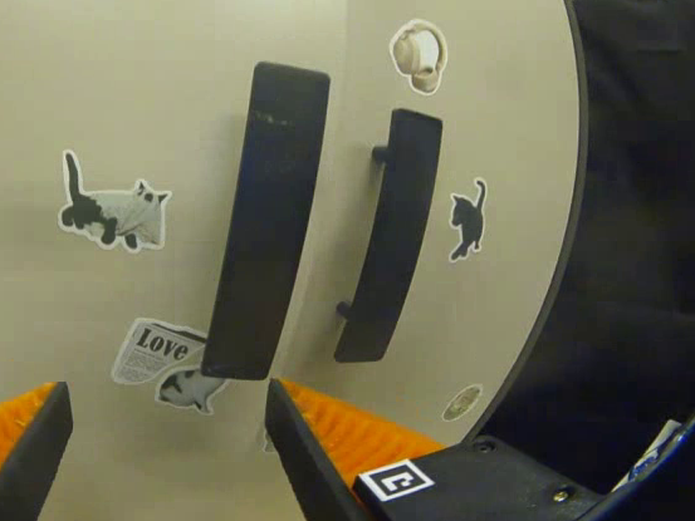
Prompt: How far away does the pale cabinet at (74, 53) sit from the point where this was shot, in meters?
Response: ~0.120 meters

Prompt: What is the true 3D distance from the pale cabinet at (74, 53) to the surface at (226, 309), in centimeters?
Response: ~14.4 centimeters

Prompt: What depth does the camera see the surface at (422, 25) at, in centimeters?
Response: ~20.2 centimeters

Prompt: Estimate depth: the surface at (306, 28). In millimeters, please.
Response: ~168 millimeters

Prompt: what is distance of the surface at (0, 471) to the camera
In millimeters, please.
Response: ~63 millimeters

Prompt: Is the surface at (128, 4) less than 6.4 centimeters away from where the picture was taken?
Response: No

